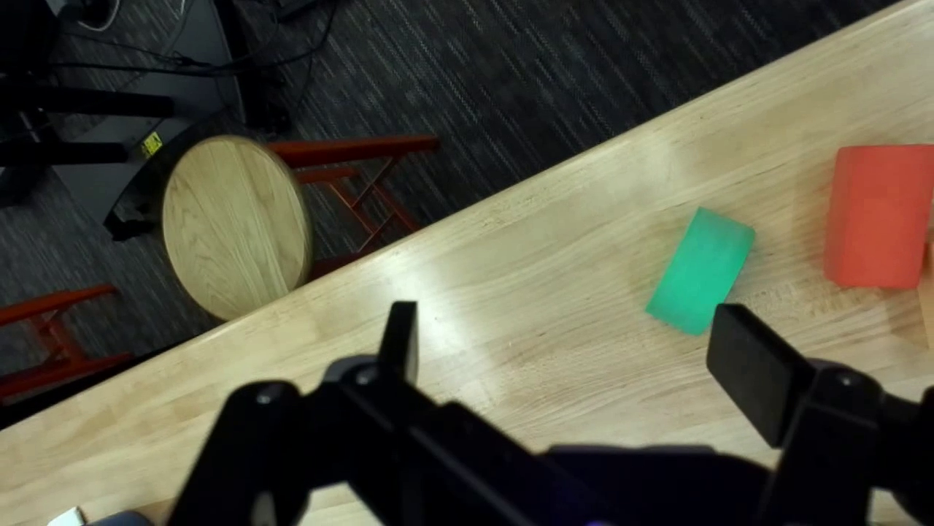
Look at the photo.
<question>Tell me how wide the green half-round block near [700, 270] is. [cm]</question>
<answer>3.8 centimetres.</answer>
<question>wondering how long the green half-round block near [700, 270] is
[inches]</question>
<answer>3.0 inches.</answer>
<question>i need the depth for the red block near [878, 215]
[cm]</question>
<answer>28.5 centimetres.</answer>
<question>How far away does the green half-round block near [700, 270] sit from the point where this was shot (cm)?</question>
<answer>32.3 centimetres.</answer>
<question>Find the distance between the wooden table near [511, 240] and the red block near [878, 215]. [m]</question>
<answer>0.220 metres.</answer>
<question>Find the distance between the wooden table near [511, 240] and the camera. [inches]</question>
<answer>15.9 inches.</answer>
